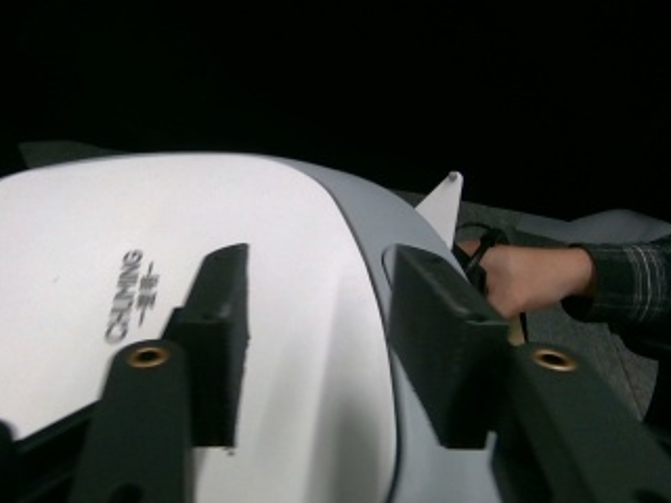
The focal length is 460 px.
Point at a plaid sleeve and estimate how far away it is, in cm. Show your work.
Location: (657, 283)
Edge pixels: (643, 330), (649, 245)
Size in the image = √((649 − 643)² + (330 − 245)²) = 85 px
Real size ≈ 7.5 cm
Distance from the camera = focal length × real size / size in the image = 460 × 7.5 / 85 = 40.6 cm
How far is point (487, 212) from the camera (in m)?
1.534
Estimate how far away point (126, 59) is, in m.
1.452
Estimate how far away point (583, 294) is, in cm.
39.5
